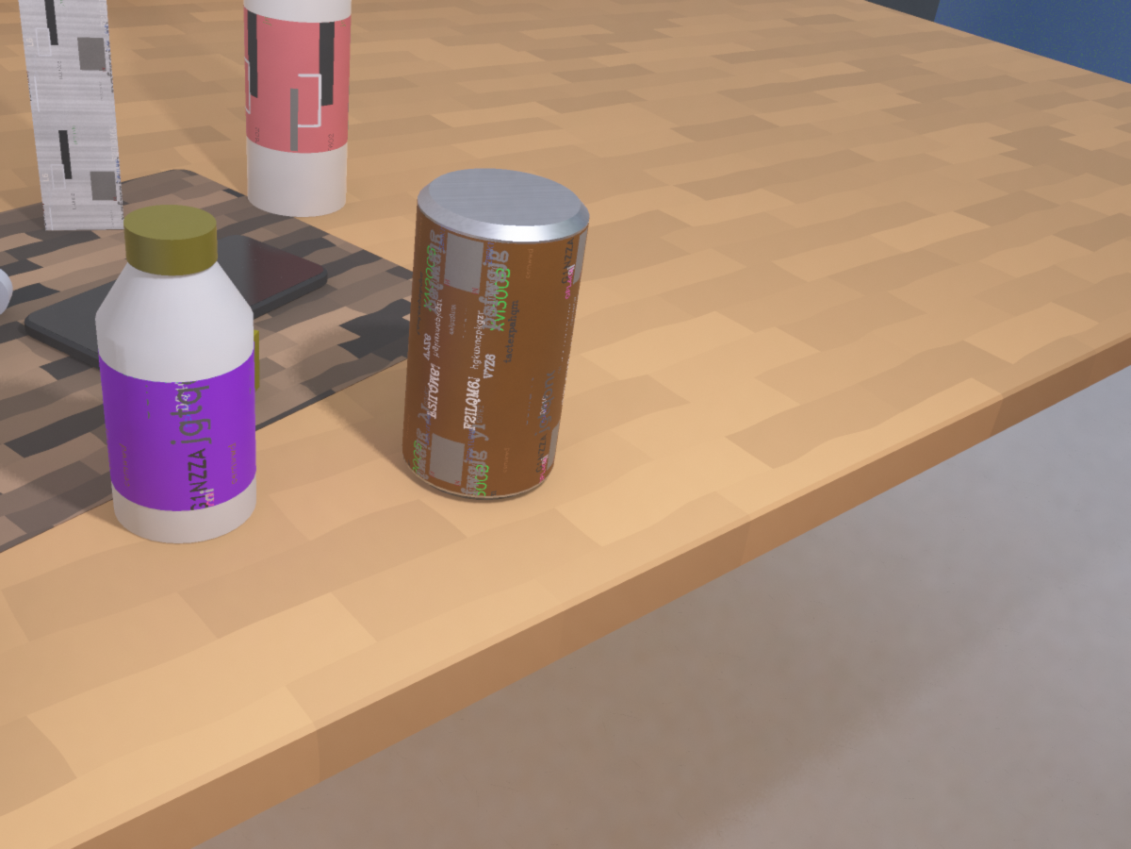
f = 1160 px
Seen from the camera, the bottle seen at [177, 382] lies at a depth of 0.40 m.
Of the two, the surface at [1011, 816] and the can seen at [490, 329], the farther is the surface at [1011, 816].
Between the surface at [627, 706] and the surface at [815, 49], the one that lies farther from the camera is the surface at [627, 706].
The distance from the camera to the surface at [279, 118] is 0.67 m.
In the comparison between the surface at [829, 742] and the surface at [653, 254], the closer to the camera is the surface at [653, 254].
